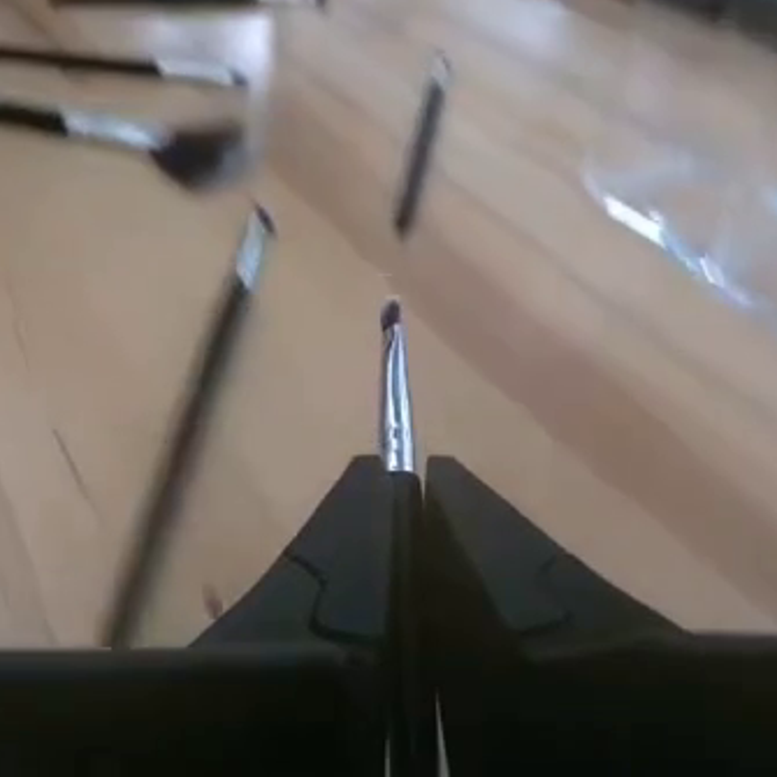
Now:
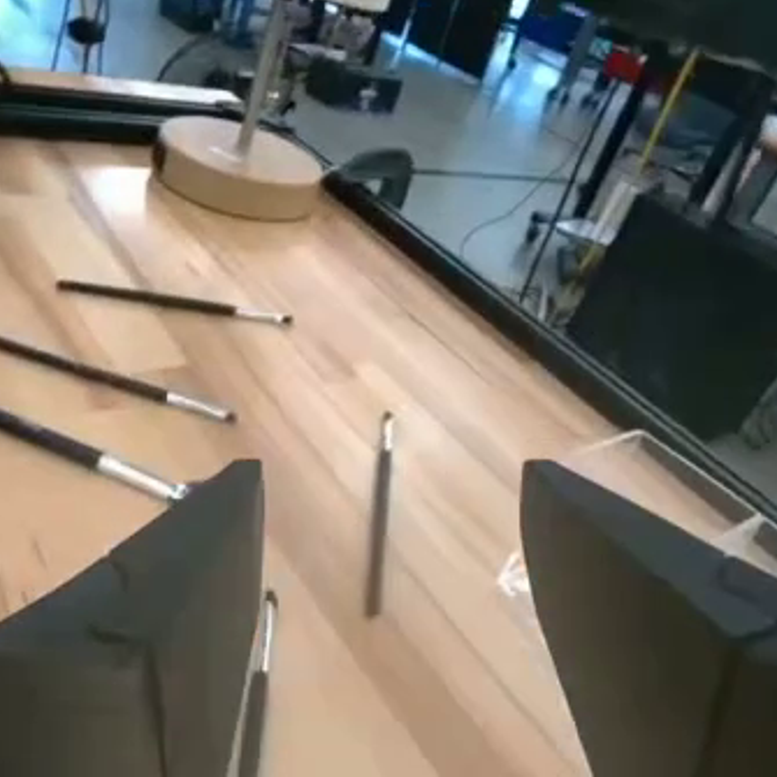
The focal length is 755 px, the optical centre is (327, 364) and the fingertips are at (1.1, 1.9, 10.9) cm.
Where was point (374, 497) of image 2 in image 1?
[417, 125]
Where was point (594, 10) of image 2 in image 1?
out of view
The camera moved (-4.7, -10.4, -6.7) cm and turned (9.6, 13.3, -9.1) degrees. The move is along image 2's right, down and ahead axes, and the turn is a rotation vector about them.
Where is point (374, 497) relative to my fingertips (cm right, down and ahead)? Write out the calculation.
Match in image 1: (417, 125)
Lens distortion: small
Corrected for the turn = (417, 125) rotated by (-9.6, -13.3, 9.1) degrees = (267, 262)
Shift in y = 262 - 497 = -235 px
Pixels from centre = 262 - 364 = -102 px
Depth = (focal length · move down - pixels from centre · move ahead) / shift = (755 · (-10.4) - (-102) · (-6.7)) / (-235) = (-7852 - 683.4) / (-235) = -8535.4 / (-235) = 36.3 cm
Right of the camera = (x - centre x) · depth / focal length = (374 - 327) · 36.3 / 755 = 2.3 cm
Down from the camera = (y - centre y) · depth / focal length = (497 - 364) · 36.3 / 755 = 6.4 cm
From the fingertips = (right, down, depth) - fingertips = (2.3, 6.4, 36.3) - (1.1, 1.9, 10.9) = (1.2, 4.5, 25.4) cm
Would closing now pinch that exact spot? no
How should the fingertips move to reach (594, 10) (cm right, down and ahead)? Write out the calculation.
Match in image 1: out of view, so can't triangulate
Estimated depth ≈ 22.7 cm
Right of the camera ≈ 8.1 cm
Down from the camera ≈ -10.8 cm
From the fingertips = (right, down, depth) - fingertips = (8.1, -10.8, 22.7) - (1.1, 1.9, 10.9) = (7.0, -12.7, 11.8) cm
Would closing now pinch that exact spot? no
